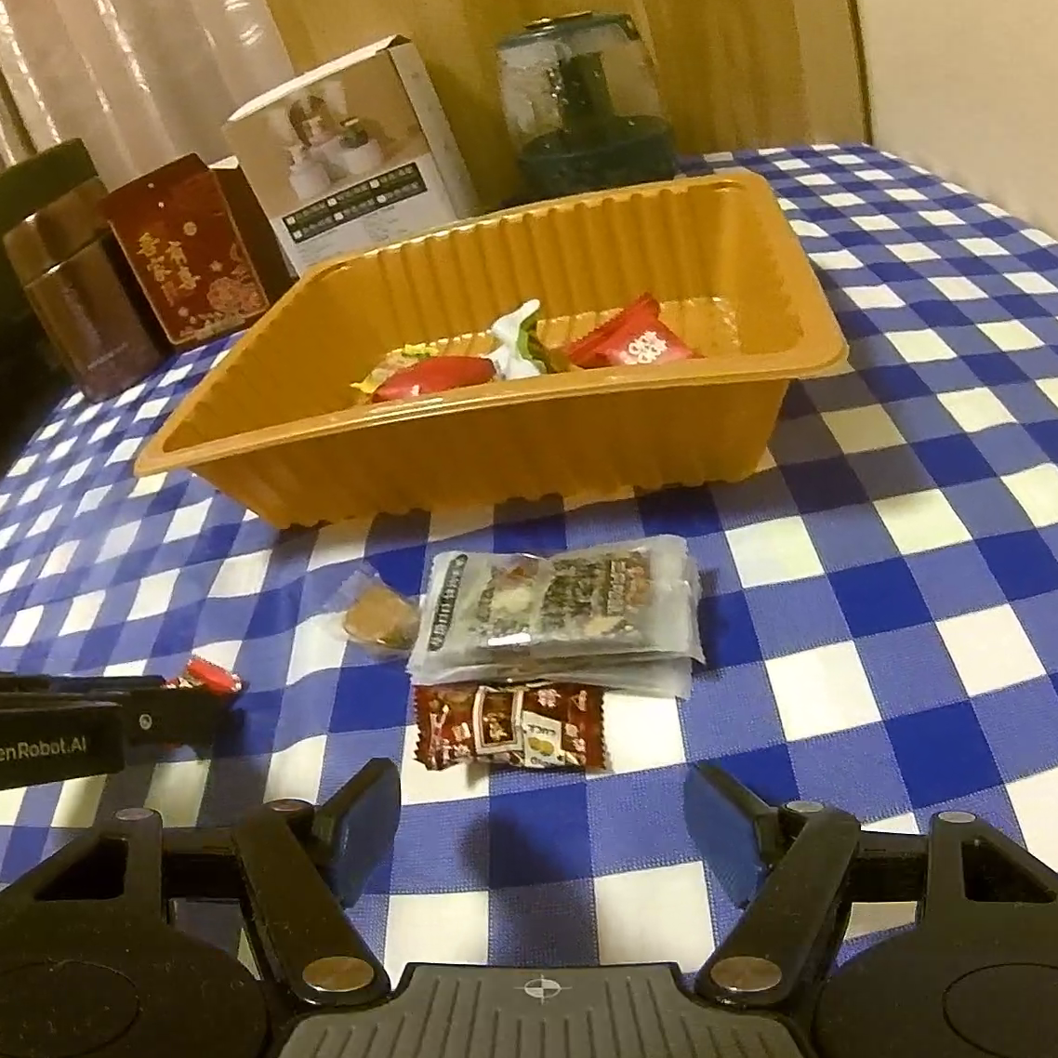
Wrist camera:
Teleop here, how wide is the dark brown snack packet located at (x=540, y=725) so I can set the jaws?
Just about 2.3 centimetres.

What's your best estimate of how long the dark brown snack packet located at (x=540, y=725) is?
About 5.3 centimetres.

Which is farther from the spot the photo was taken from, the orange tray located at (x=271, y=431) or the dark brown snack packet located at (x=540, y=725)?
Probably the orange tray.

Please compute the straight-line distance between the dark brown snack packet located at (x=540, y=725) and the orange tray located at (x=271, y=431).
roughly 14.3 centimetres

